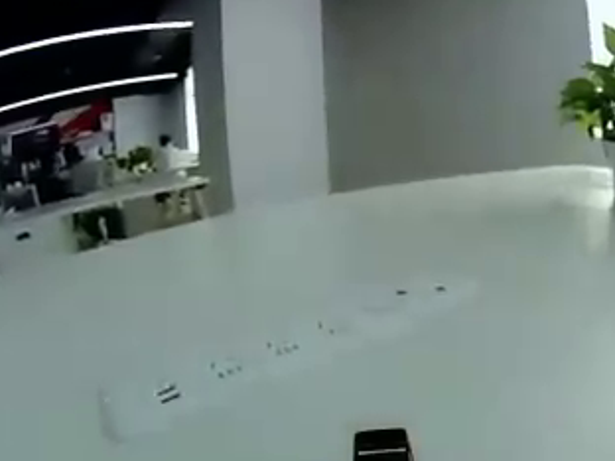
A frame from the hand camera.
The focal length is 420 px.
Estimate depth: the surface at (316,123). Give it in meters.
2.540 metres.
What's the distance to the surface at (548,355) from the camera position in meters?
0.214 metres.
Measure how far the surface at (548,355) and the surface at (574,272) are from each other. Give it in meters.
0.167 metres.
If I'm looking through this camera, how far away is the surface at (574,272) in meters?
0.337 metres.
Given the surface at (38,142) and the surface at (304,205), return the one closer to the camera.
The surface at (304,205).
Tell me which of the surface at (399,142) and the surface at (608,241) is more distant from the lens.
The surface at (399,142).
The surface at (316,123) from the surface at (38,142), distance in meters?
2.749 metres.
